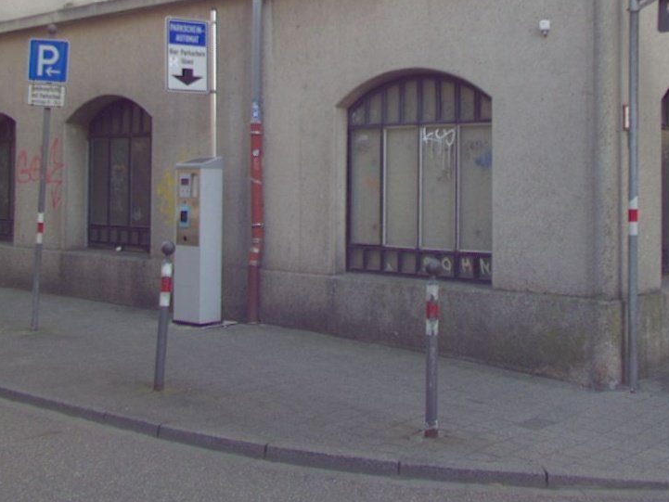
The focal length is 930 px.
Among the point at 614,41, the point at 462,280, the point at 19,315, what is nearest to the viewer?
the point at 614,41

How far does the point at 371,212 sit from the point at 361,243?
342 mm

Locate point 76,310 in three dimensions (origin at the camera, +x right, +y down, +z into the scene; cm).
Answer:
(-306, 67, 1095)

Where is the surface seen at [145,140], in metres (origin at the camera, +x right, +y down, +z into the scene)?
(-2.33, -1.32, 11.22)

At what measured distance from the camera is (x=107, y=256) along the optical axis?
11345mm

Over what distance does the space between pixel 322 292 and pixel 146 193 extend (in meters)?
4.86

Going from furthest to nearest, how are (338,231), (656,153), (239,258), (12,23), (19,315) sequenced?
(12,23), (19,315), (239,258), (338,231), (656,153)

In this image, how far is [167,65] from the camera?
405 inches

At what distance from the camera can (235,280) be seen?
385 inches

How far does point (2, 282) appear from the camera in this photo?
41.2 feet

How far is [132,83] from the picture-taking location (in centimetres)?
1076

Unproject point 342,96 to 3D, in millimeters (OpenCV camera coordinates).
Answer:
(78, -1443, 8832)

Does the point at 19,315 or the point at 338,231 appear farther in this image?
the point at 19,315

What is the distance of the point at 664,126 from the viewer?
797 cm

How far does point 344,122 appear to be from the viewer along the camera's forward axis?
29.5 feet

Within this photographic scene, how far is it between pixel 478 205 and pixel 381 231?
42.6 inches

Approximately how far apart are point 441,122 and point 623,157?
5.52 feet

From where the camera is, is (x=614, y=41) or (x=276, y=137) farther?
(x=276, y=137)

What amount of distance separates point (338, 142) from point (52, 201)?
15.4 feet

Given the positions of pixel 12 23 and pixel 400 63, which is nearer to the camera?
pixel 400 63

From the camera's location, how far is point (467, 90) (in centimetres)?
824

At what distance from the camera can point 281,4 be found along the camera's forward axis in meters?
9.20

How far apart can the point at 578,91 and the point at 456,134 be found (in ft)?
4.20
